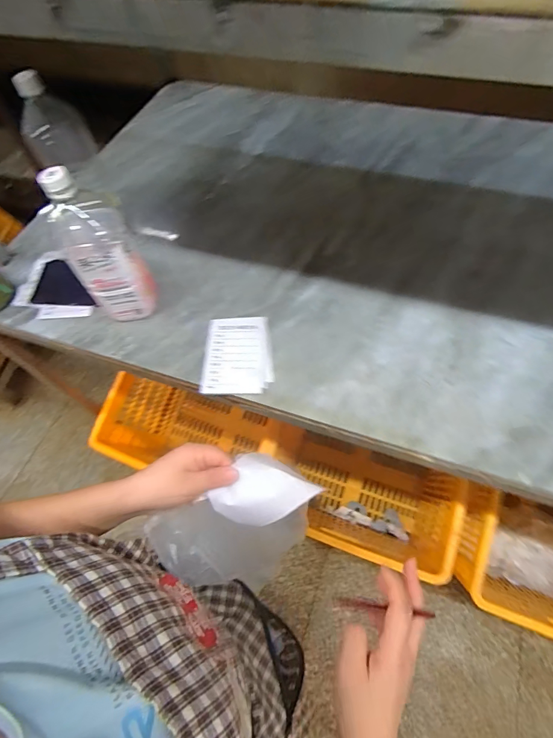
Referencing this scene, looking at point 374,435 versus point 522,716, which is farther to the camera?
point 522,716

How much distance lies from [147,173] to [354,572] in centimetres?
124.7

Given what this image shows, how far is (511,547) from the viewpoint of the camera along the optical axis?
1.07 meters

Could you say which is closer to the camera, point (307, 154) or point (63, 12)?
point (63, 12)

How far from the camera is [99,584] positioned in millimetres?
261

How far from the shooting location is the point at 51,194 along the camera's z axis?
0.45 m

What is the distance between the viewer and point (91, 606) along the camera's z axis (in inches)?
9.65

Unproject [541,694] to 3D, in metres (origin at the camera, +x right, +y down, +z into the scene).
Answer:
(0.759, 0.928, 1.031)

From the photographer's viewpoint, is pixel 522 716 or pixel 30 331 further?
pixel 522 716

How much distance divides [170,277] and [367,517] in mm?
962

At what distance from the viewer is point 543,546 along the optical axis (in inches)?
43.14

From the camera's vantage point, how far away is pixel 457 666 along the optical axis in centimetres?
106.6

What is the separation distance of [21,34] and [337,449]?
1.20m

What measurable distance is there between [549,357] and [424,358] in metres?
0.17

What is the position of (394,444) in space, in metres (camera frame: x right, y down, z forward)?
(0.153, 0.097, 0.480)

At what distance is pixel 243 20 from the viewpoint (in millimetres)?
247

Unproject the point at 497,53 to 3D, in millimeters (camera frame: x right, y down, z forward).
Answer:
(126, -179, 211)

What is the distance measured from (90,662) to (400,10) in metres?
0.42

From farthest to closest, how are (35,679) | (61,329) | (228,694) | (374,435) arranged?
1. (61,329)
2. (374,435)
3. (228,694)
4. (35,679)

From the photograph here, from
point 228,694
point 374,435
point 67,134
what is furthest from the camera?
point 67,134

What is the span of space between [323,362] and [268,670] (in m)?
0.39

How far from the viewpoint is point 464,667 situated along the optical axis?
1.06 metres

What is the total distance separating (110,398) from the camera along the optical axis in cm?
105.5
